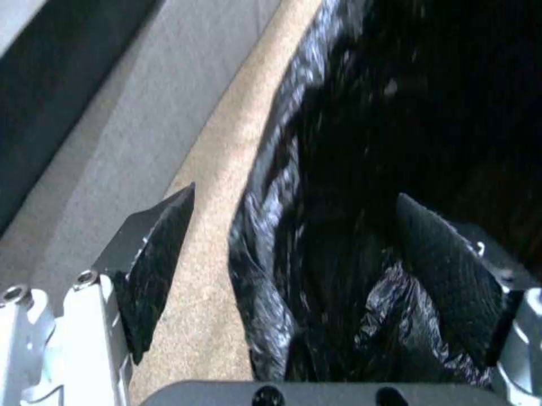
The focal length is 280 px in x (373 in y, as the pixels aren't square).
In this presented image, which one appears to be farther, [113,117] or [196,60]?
[196,60]

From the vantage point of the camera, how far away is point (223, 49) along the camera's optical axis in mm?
457

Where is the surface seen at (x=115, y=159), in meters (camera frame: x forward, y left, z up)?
(0.334, 0.190, 0.039)

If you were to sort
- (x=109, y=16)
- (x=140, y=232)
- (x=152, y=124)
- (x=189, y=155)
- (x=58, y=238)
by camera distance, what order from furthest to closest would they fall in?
1. (x=189, y=155)
2. (x=152, y=124)
3. (x=58, y=238)
4. (x=109, y=16)
5. (x=140, y=232)

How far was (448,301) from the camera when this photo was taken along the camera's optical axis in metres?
0.09

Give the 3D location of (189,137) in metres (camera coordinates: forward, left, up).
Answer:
(0.457, 0.134, 0.080)

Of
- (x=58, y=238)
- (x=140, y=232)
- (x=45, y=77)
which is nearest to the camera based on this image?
(x=140, y=232)

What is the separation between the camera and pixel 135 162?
36.7cm

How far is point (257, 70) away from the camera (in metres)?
0.52

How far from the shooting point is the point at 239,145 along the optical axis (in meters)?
0.47

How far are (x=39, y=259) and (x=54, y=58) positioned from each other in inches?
6.38

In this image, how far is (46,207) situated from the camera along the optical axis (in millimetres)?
279

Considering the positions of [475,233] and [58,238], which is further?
[58,238]

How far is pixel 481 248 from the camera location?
0.08 meters

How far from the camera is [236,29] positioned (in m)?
0.47

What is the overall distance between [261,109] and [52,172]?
1.031 feet

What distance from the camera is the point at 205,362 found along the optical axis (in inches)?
14.24

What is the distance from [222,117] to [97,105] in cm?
22.7

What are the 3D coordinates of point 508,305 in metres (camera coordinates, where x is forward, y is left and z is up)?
(0.070, -0.061, -0.020)

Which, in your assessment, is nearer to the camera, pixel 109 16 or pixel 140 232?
pixel 140 232

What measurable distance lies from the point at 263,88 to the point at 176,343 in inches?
13.74

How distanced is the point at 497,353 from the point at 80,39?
328 millimetres

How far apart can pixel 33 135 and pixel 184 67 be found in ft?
0.66
